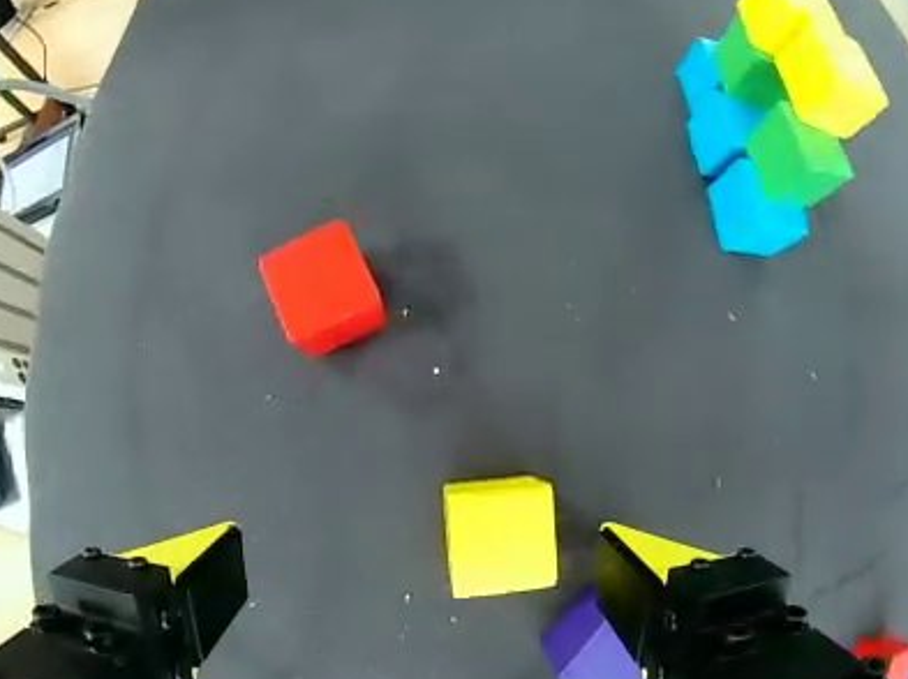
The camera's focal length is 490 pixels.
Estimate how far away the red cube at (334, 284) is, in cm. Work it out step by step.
True span ≈ 2.9 cm
Edges: (276, 310), (368, 270)
Span in pixels = sqrt((368 - 276)^2 + (310 - 270)^2) = 100 px
Depth = focal length * true span / span in pixels = 490 * 2.9 / 100 = 14.2 cm
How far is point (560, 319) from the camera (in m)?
0.17
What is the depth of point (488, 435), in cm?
16.3
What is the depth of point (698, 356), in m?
0.17
